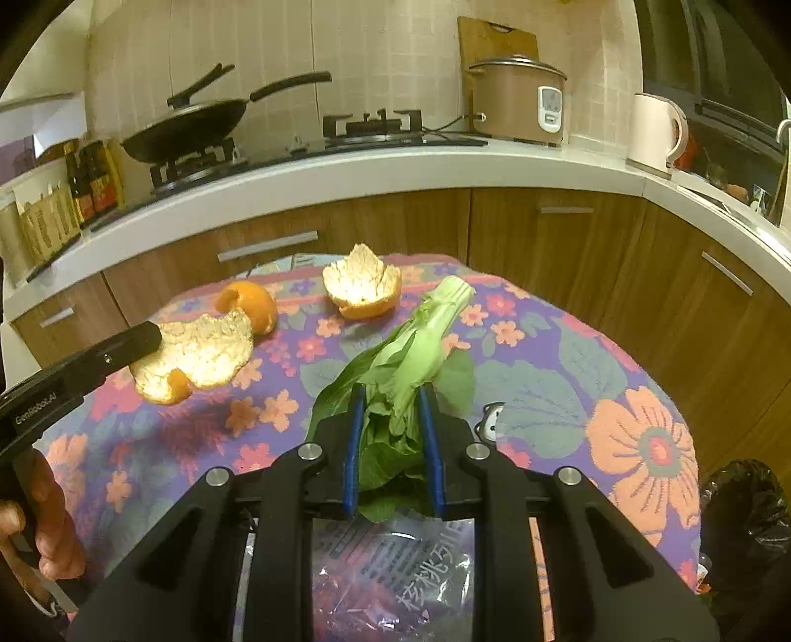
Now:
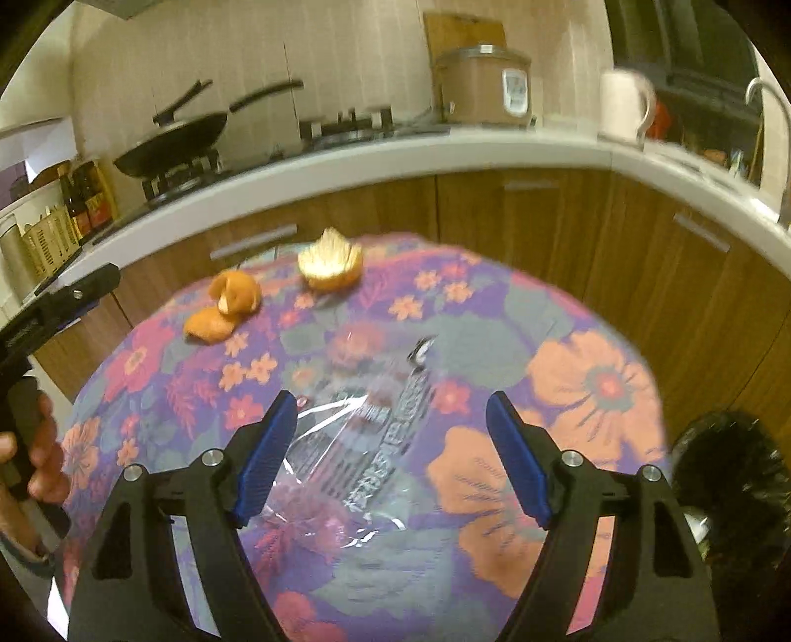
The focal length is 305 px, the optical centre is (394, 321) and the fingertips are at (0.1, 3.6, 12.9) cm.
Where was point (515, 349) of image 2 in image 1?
[573, 407]
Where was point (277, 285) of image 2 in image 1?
[295, 303]
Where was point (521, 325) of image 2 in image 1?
[577, 378]
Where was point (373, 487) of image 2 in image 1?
[432, 584]
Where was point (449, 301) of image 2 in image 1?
[499, 344]
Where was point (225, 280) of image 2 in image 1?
[237, 294]
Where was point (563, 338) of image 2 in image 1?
[619, 396]
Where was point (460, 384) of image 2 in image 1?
[518, 449]
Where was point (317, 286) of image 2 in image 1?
[349, 314]
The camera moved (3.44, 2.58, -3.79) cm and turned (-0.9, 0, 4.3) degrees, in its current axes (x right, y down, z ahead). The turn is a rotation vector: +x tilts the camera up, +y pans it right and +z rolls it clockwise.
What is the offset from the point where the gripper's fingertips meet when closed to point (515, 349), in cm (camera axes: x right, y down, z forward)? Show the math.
Same point in image 1: (573, 407)
Lens distortion: too large to triangulate
Depth: about 21.0 cm
Right of the camera: about 8.9 cm
Down from the camera: about 2.1 cm
From the fingertips = (right, down, depth) - fingertips = (8.9, 2.1, 21.0) - (0.1, 3.6, 12.9) = (8.8, -1.5, 8.1) cm
Between the fingers? no
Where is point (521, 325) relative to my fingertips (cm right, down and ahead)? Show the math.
Same point in image 1: (577, 378)
Lens distortion: too large to triangulate
Depth: about 22.7 cm
Right of the camera: about 10.1 cm
Down from the camera: about 0.3 cm
From the fingertips = (right, down, depth) - fingertips = (10.1, 0.3, 22.7) - (0.1, 3.6, 12.9) = (10.0, -3.3, 9.8) cm
Between the fingers? no
